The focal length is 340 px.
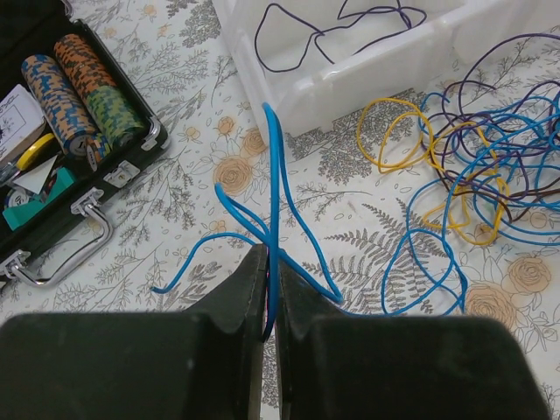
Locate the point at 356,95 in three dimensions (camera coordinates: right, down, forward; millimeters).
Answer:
(70, -98, 286)

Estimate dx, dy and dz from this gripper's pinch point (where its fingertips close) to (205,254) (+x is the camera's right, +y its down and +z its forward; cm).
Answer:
(-6.1, 2.0, 16.6)

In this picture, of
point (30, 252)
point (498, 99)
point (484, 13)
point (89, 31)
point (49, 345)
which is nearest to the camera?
point (49, 345)

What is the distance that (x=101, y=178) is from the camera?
32.5 centimetres

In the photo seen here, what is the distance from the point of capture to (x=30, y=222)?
323 mm

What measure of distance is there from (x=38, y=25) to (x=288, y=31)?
0.984 feet

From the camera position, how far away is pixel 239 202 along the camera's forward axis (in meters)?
0.321

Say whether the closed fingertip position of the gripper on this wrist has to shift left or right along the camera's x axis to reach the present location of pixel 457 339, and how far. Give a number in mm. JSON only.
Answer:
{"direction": "right", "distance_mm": 19}

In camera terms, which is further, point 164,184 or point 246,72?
point 164,184

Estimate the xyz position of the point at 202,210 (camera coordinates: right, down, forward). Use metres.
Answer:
(-0.067, -0.003, 0.328)

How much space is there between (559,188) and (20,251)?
471 millimetres

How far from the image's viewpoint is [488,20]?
0.246m

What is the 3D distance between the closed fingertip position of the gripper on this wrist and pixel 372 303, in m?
0.154

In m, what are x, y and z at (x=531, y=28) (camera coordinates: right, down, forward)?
(0.227, -0.162, 0.298)

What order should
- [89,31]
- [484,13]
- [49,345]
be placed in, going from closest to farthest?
[49,345]
[484,13]
[89,31]

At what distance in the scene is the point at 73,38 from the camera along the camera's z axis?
1.241ft

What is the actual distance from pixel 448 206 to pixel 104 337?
0.891 feet

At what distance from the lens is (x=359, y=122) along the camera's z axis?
0.312 m

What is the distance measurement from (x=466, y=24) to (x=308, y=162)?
0.156 metres

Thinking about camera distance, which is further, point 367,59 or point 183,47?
point 183,47

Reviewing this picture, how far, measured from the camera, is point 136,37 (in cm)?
41.5

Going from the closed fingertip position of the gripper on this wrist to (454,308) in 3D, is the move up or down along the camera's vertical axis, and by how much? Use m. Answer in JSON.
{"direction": "down", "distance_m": 0.053}

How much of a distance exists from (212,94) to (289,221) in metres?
0.165

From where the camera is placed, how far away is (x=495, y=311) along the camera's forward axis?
0.248 m

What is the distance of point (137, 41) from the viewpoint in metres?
0.412

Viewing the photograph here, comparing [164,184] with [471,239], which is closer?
[471,239]

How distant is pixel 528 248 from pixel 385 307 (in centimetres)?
11.5
